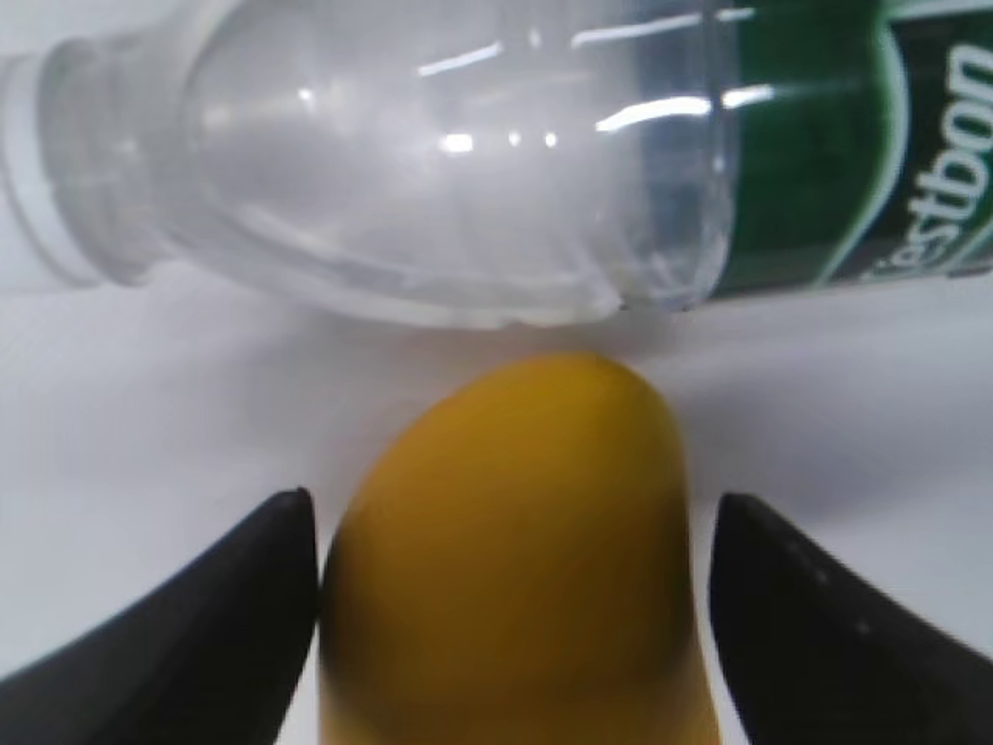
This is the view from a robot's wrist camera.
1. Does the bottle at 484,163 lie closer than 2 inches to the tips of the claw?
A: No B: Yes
A
